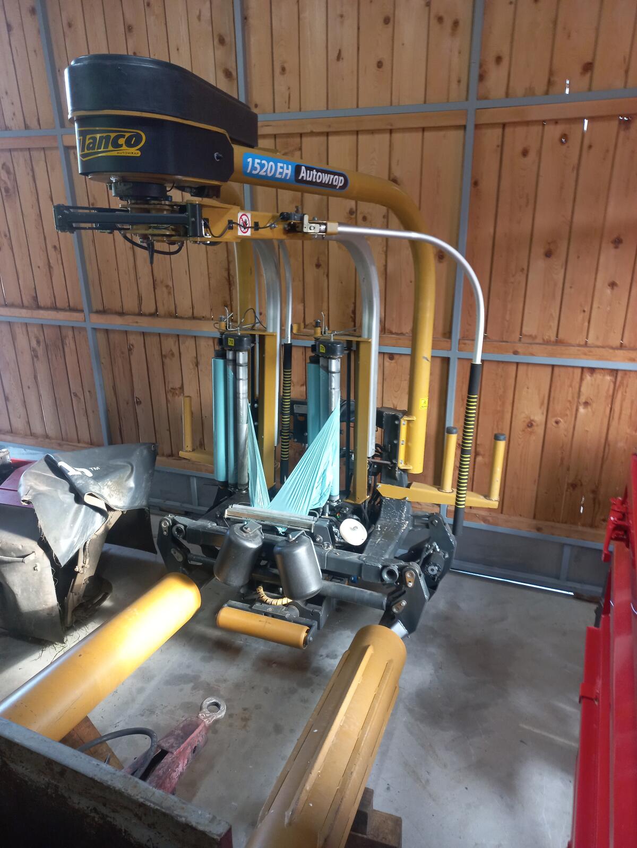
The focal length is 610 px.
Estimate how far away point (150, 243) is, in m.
1.978
